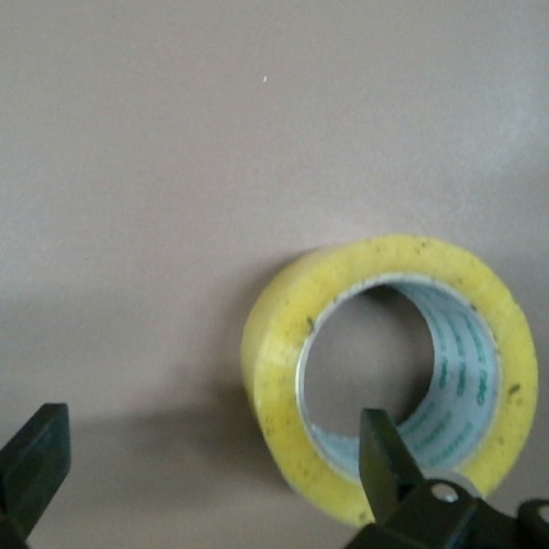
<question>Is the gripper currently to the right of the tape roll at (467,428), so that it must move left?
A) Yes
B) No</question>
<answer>B)</answer>
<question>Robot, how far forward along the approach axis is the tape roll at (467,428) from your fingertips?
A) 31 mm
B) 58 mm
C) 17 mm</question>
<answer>A)</answer>
